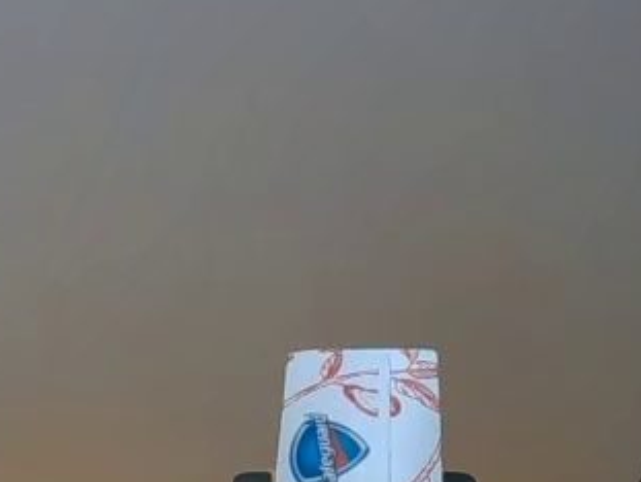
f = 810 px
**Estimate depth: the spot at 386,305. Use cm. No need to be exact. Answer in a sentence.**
Looking through the camera, the spot at 386,305 is about 37 centimetres away.

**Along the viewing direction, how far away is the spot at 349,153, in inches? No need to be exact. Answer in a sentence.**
The spot at 349,153 lies at roughly 14 inches from the camera.

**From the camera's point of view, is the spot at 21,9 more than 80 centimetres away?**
No

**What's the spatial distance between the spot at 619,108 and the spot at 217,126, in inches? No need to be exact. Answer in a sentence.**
The real-world distance between the spot at 619,108 and the spot at 217,126 is approximately 7 inches.

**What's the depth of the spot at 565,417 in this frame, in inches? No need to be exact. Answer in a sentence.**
From the lens, the spot at 565,417 is about 15 inches away.

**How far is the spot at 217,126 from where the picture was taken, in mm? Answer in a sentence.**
The range from the camera to the spot at 217,126 is 354 millimetres.

